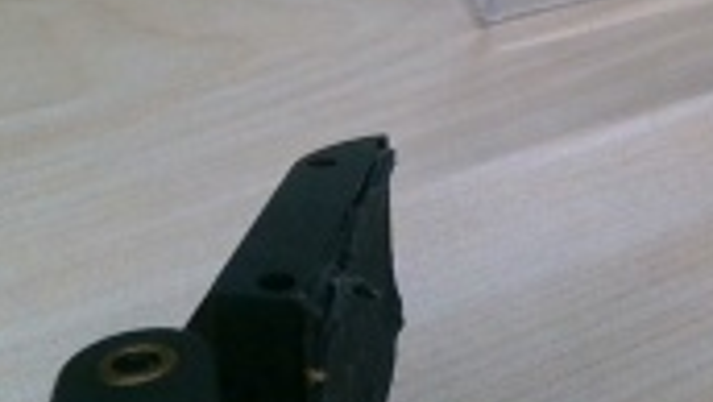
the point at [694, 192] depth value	179 mm
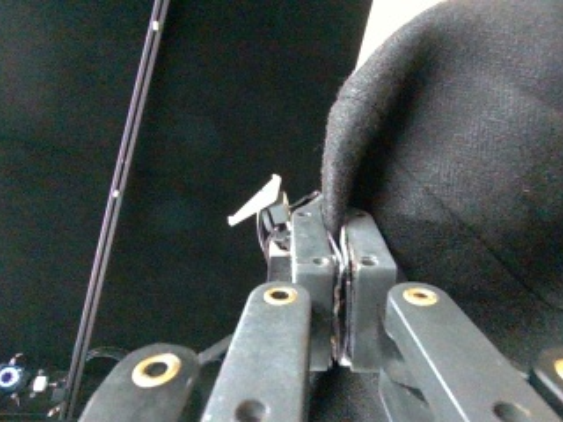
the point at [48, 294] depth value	1216 mm
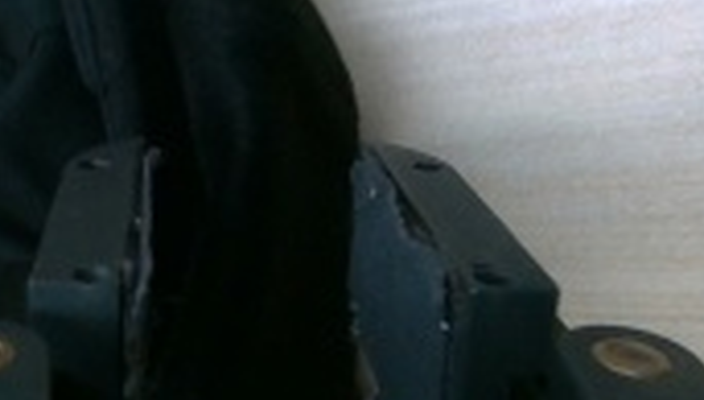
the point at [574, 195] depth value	161 mm
